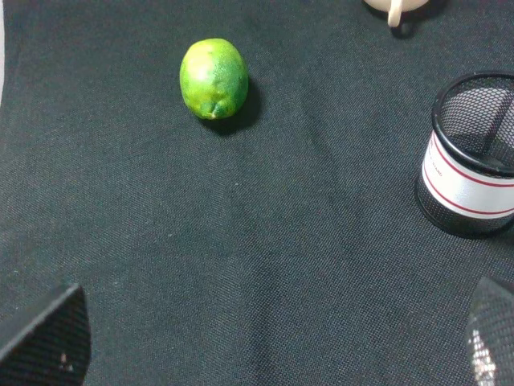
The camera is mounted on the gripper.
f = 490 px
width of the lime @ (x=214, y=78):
0.062 m.
